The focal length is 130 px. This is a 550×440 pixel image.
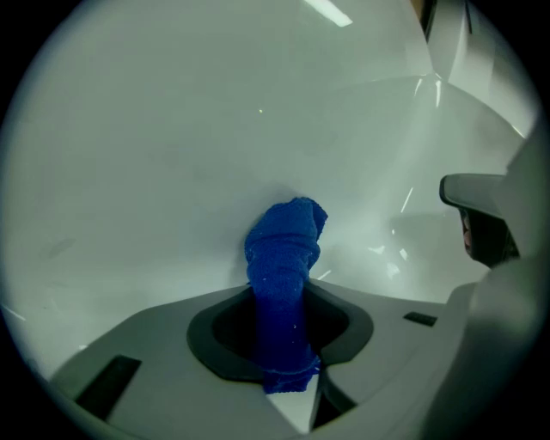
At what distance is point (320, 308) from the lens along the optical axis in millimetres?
64

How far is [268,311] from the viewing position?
69 mm

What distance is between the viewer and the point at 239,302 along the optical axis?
0.063 m

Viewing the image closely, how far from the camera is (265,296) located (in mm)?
73

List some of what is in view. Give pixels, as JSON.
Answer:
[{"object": "blue cloth", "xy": [284, 250]}]

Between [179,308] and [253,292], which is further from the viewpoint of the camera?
[253,292]

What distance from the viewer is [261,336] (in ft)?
0.214

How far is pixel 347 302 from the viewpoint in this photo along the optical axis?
5.4 cm

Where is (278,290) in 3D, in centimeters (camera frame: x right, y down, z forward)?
(0.2, 4.3, 7.3)

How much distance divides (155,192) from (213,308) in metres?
0.092

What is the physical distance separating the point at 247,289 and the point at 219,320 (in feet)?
0.098

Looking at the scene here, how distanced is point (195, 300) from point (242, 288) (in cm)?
3.1

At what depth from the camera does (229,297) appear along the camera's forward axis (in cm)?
6.4

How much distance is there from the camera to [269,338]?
2.47 inches

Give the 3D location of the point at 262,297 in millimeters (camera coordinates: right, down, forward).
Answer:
(-8, 49, 73)
